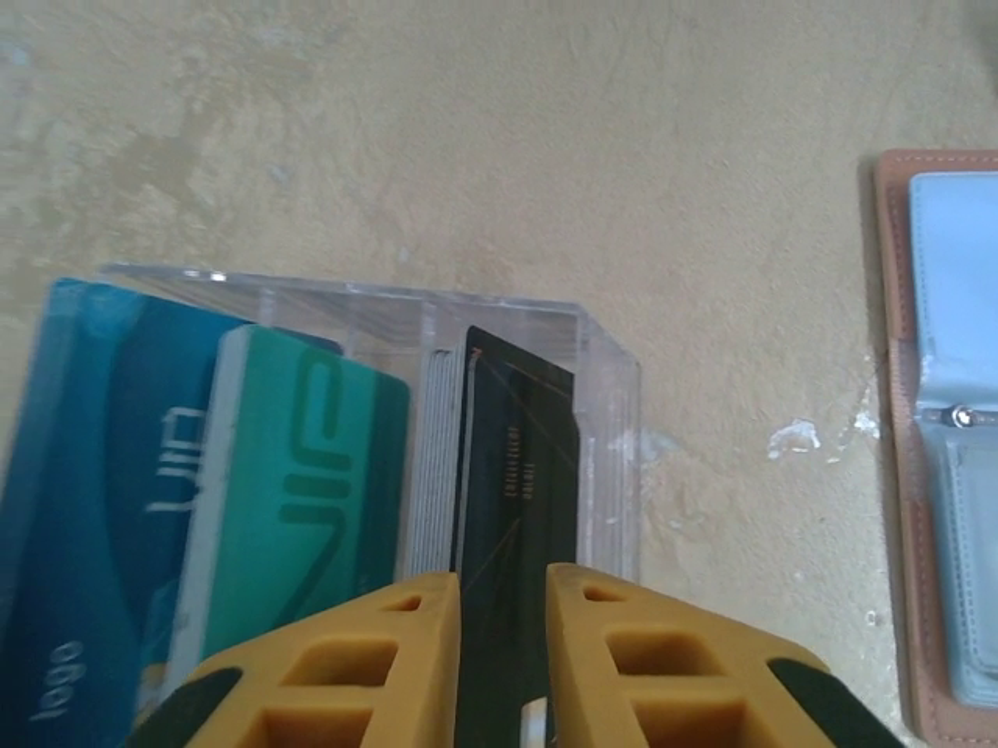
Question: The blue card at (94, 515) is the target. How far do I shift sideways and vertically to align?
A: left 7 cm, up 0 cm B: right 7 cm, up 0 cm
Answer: A

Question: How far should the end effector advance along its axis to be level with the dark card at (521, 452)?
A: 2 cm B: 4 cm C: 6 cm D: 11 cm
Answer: B

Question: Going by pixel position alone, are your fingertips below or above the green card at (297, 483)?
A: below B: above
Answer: A

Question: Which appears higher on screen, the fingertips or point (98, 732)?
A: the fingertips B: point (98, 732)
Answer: A

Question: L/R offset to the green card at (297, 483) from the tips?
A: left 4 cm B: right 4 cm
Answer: A

